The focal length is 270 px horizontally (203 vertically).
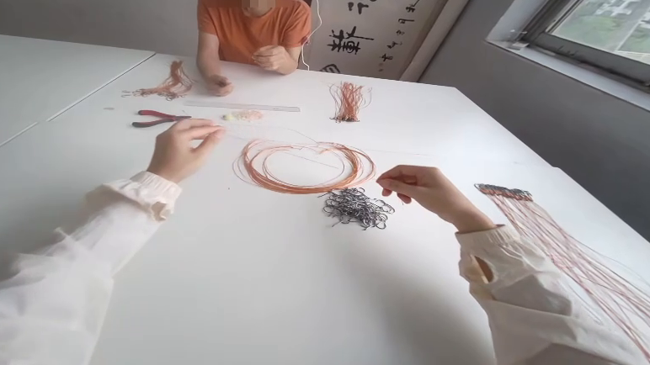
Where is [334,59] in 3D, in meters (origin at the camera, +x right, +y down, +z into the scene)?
(0.072, -1.132, 1.699)

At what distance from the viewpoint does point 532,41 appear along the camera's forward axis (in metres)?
1.227

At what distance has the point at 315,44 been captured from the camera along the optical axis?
61.27 inches

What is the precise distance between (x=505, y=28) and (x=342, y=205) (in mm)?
1402

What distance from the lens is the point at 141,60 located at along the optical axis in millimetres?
744

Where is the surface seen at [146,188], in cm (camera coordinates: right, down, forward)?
(-21.0, 0.9, 29.6)

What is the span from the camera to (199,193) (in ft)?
1.512

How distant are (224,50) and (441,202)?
3.097ft

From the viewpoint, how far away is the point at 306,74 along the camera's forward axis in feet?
3.038

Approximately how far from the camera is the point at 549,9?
42.51 inches

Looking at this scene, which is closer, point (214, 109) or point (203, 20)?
point (214, 109)

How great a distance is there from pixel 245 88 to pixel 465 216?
0.713 metres

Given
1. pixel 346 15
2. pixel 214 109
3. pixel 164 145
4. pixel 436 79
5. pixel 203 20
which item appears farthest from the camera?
pixel 436 79

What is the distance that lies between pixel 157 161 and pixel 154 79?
609mm

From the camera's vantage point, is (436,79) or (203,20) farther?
(436,79)

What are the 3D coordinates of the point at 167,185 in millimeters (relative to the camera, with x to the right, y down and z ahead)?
(-193, 5, 311)

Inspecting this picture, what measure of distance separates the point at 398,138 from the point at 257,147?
0.377 metres

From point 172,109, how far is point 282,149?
1.092 ft

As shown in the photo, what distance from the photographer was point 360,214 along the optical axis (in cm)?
48.8

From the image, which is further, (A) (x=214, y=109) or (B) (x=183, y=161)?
(A) (x=214, y=109)

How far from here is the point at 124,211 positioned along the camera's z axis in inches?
11.17

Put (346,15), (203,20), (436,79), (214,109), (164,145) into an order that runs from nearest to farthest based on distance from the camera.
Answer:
(164,145) < (214,109) < (203,20) < (346,15) < (436,79)

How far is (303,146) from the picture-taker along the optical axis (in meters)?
0.590
